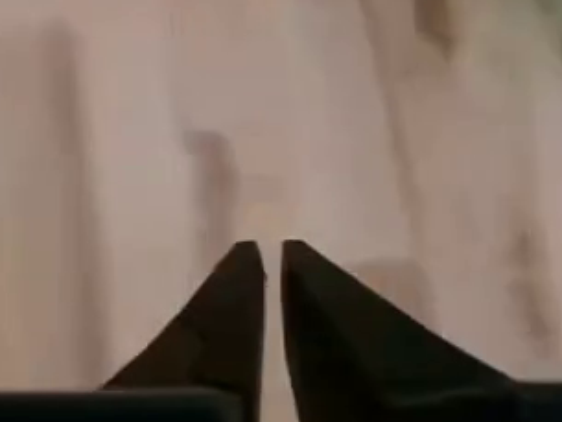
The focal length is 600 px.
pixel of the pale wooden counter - (x=98, y=107)
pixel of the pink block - pink block not visible
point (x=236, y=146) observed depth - 241 mm
